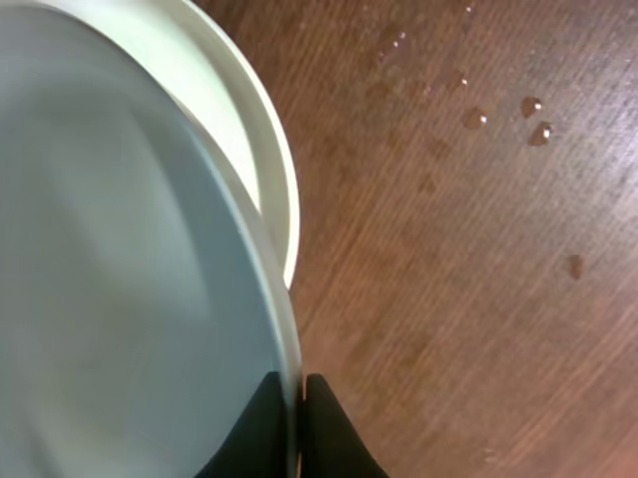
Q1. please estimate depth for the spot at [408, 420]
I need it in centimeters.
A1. 19.6 centimeters

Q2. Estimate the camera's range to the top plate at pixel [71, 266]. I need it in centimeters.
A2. 10.9 centimeters

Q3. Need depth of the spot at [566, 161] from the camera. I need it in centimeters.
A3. 16.2 centimeters

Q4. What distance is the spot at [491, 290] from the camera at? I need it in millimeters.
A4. 177 millimeters

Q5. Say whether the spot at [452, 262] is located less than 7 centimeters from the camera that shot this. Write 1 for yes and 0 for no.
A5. 0

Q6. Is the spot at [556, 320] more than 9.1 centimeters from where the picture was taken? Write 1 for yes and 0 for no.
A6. 1

